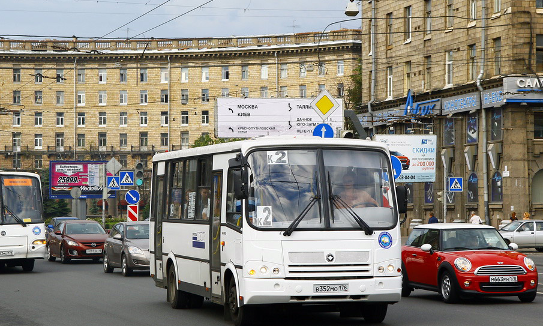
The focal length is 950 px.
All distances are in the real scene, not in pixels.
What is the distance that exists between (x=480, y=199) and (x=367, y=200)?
116 feet

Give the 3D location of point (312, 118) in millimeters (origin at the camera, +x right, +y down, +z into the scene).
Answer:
(2018, -2197, 46837)

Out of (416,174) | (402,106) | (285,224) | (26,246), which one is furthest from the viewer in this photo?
(402,106)

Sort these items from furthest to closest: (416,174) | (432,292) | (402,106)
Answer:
(402,106) → (416,174) → (432,292)

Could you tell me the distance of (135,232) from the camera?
2608cm

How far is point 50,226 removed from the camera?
37.7 m

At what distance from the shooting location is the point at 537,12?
147ft

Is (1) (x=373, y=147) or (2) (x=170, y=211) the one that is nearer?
(1) (x=373, y=147)

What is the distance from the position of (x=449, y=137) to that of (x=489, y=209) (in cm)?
562

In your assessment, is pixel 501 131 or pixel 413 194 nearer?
pixel 501 131

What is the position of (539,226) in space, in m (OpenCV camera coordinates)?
(11.44, 2.72, 40.69)

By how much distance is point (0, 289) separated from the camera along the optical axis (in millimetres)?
20974

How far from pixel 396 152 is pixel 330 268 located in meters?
31.7

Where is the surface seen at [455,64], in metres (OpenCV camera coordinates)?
(9.56, -5.11, 49.18)

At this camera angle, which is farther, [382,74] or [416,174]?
[382,74]

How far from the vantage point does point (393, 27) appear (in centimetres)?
5587

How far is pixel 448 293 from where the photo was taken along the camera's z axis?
16.8 meters

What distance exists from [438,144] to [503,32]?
8254mm

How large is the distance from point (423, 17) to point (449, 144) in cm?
759

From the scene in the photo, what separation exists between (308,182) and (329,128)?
9.39 meters

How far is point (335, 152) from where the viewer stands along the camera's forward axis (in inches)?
510

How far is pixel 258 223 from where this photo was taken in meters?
12.4

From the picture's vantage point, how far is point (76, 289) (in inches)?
801
